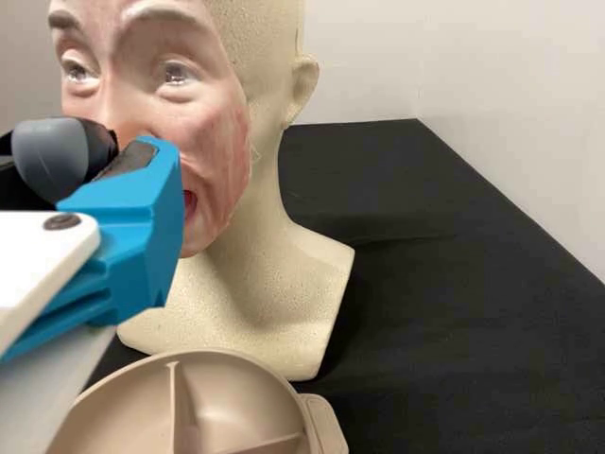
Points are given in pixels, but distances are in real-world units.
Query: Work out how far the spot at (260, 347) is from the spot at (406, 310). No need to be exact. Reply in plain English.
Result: roughly 15 centimeters
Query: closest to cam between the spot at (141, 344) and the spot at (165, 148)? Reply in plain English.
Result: the spot at (165, 148)
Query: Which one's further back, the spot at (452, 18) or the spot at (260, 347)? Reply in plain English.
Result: That would be the spot at (452, 18).
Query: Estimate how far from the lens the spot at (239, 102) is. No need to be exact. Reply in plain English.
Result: Looks like 23 centimeters.
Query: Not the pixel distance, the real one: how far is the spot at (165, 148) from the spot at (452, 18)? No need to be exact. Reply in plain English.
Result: Estimated: 77 centimeters.
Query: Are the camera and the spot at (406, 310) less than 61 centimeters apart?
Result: Yes.
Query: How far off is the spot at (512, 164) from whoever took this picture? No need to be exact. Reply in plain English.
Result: About 57 centimeters from the camera.
